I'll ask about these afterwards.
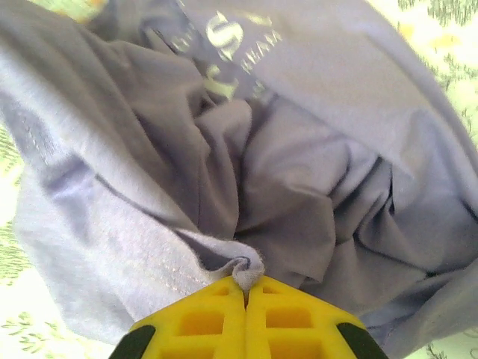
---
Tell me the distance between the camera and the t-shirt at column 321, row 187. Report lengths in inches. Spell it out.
six inches

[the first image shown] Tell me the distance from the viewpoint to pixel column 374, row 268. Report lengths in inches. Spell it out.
six inches

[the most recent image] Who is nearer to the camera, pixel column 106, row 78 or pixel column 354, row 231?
pixel column 106, row 78

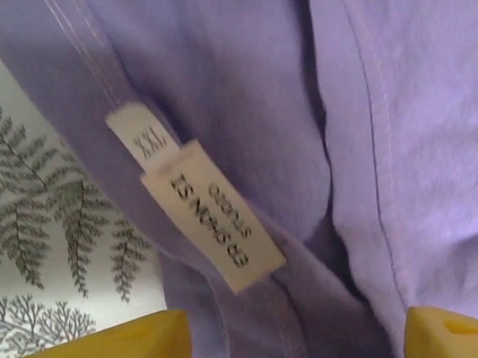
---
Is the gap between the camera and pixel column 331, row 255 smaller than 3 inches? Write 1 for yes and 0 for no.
0

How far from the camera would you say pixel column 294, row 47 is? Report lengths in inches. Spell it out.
five inches

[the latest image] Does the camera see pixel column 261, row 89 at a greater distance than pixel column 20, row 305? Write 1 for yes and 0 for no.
0

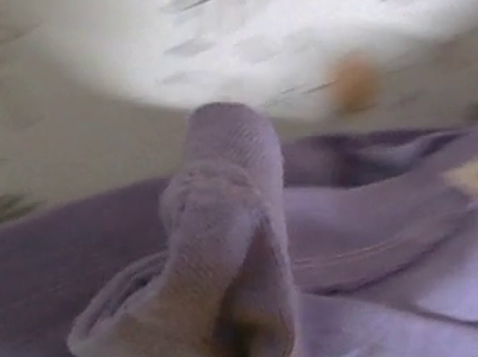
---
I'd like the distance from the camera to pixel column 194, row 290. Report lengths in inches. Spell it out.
four inches

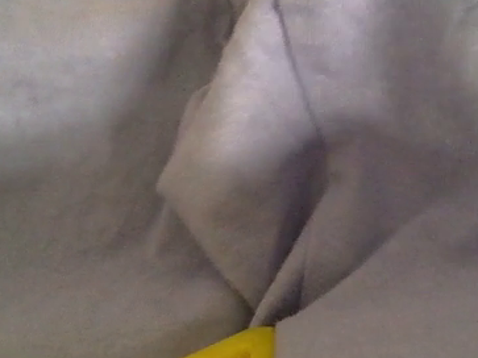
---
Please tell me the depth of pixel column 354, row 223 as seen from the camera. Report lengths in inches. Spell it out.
three inches

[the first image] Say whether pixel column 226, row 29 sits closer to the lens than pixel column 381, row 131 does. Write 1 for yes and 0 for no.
0

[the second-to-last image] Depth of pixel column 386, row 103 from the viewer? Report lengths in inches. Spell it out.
seven inches

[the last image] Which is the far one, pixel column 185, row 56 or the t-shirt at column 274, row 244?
pixel column 185, row 56

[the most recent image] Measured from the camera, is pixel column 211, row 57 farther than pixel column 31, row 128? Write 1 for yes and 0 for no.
1

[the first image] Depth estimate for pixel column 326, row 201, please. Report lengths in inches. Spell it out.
six inches

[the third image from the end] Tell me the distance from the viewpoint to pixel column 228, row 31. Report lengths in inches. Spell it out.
five inches

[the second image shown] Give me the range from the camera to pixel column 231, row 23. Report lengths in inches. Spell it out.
five inches

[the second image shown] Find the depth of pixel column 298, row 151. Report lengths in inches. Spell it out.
five inches

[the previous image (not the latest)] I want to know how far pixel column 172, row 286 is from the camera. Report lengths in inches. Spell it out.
four inches

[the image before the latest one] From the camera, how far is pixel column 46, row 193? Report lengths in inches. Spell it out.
five inches

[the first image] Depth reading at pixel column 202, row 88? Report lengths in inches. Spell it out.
eight inches

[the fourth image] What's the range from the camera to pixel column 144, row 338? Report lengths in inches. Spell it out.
four inches

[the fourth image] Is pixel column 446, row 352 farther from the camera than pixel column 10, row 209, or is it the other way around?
pixel column 10, row 209

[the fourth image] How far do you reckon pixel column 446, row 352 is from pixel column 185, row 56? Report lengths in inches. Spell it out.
four inches

